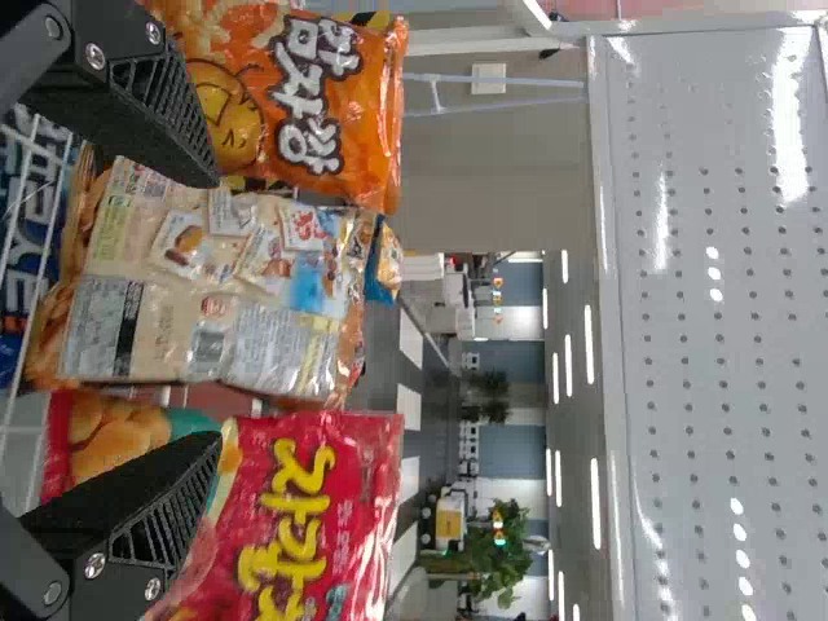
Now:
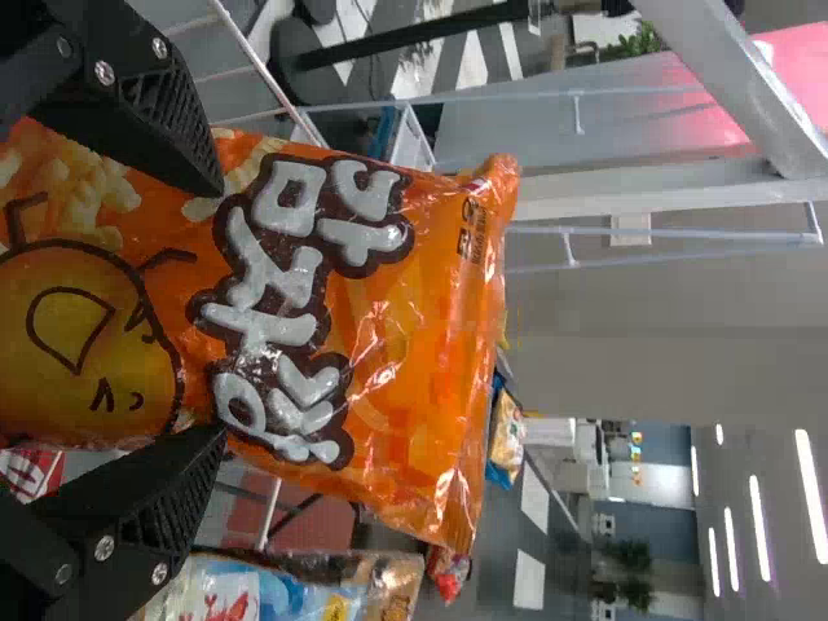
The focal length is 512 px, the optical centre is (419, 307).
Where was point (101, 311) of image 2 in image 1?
[225, 95]
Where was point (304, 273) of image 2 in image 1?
[315, 78]
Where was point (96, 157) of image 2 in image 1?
[200, 12]
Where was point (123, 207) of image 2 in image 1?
[222, 41]
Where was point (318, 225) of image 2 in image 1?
[318, 54]
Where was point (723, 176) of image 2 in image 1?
[507, 35]
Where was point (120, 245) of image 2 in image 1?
[224, 61]
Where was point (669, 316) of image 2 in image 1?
[517, 157]
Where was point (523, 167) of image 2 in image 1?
[393, 16]
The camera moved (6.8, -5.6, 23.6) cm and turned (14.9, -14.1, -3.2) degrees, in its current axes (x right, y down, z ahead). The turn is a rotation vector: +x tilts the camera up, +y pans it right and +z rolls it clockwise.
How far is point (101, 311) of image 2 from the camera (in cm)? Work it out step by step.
In image 1: (225, 95)
Lens distortion: small
Without the rotation = (225, 95) rotated by (-14.9, 14.1, 3.2) degrees = (375, 241)
Disparity in x = 375 - 101 = 274 px
Pixels from centre = 375 - 419 = -44 px
Depth = (focal length * move right - pixels from centre * move ahead) / disparity = (512 * 6.8 - (-44) * 23.6) / 274 = (3481.6 - (-1038.4)) / 274 = 4520 / 274 = 16.5 cm
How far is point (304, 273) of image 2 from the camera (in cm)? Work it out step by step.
In image 1: (315, 78)
Lens distortion: small
Without the rotation = (315, 78) rotated by (-14.9, 14.1, 3.2) degrees = (454, 225)
Disparity in x = 454 - 304 = 150 px
Pixels from centre = 454 - 419 = 35 px
Depth = (focal length * move right - pixels from centre * move ahead) / disparity = (512 * 6.8 - 35 * 23.6) / 150 = (3481.6 - 826) / 150 = 2655.6 / 150 = 17.7 cm
